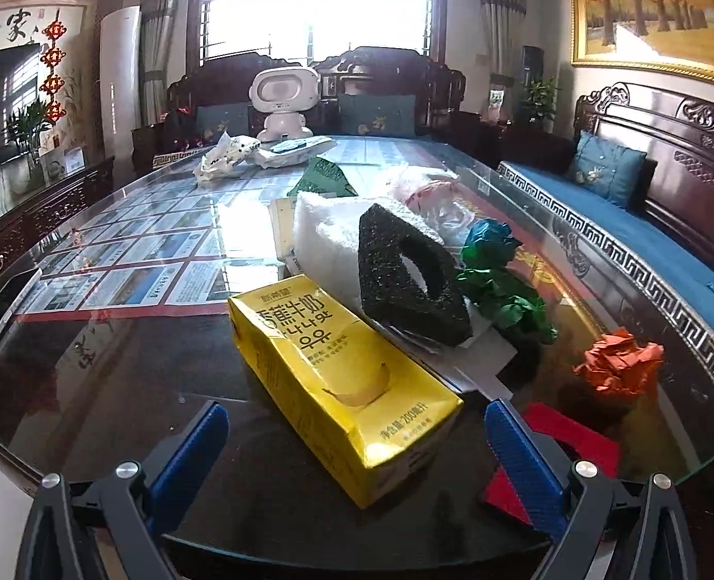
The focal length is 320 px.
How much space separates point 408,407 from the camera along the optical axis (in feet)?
0.350

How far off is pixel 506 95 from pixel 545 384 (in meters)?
2.056

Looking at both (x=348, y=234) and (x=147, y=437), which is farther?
(x=348, y=234)

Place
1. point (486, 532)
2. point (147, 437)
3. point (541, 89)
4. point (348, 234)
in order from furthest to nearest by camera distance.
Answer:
point (541, 89)
point (348, 234)
point (147, 437)
point (486, 532)

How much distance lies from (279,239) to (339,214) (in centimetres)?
9.6

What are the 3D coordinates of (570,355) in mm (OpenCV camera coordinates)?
(153, 44, 187)

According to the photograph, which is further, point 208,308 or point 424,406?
point 208,308

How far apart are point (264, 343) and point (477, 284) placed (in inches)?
5.21

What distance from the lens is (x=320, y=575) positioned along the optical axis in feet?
0.272

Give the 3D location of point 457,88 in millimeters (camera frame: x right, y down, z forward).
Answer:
(691, -1426, 1833)

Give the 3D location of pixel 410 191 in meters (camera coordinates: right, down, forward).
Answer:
(0.060, -0.112, 0.346)

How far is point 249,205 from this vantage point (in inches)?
16.23

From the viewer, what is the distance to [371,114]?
6.194ft

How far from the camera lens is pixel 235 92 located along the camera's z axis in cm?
187.3

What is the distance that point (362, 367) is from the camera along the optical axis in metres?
0.122

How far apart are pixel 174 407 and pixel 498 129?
1.816 m

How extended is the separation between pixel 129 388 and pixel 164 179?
25.55 inches

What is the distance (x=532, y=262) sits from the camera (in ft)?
0.995

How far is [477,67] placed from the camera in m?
1.799

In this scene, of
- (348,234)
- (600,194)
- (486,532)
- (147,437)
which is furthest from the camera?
(600,194)

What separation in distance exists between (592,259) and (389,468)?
39.2 cm

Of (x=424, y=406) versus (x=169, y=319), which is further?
(x=169, y=319)

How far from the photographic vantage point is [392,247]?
163 millimetres
